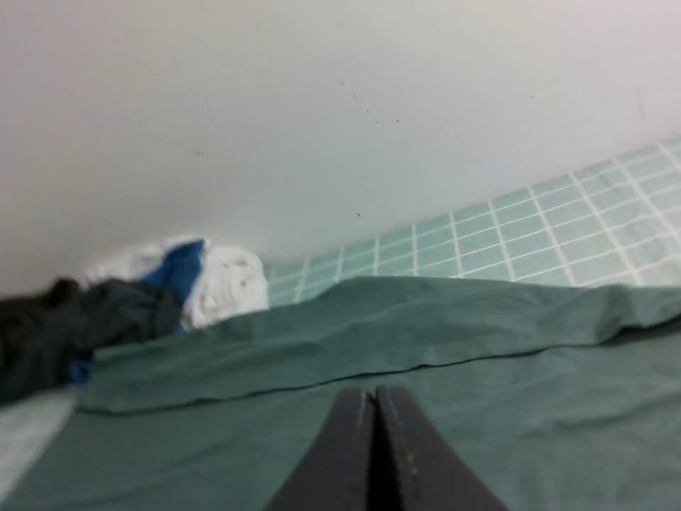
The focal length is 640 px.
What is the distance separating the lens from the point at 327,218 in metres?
0.826

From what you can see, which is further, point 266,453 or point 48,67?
point 48,67

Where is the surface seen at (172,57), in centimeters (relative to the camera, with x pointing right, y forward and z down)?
(-17.9, 69.8, -21.2)

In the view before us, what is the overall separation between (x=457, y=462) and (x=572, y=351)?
0.451m

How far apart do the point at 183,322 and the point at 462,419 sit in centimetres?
38.3

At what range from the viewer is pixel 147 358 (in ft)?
2.211

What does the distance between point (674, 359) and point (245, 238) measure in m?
0.543

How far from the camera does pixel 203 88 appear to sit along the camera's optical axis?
72.0cm

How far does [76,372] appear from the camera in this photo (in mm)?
708

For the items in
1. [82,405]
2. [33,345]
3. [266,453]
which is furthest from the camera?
[33,345]

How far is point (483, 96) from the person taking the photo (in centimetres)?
72.2

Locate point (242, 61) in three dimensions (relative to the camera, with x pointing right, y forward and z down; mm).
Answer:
(-105, 699, -208)

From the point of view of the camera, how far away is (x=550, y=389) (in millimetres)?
476

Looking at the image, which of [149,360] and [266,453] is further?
[149,360]

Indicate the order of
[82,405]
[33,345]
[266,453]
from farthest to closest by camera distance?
1. [33,345]
2. [82,405]
3. [266,453]

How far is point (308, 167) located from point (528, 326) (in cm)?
35.1

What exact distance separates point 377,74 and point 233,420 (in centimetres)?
39.5

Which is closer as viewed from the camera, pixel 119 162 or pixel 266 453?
pixel 266 453

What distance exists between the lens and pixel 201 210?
82.7cm

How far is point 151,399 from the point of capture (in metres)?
0.606

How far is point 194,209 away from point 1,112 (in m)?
0.237

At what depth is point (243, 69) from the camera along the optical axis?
2.315ft

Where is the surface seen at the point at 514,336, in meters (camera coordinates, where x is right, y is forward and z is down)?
(0.148, 0.544, 0.069)
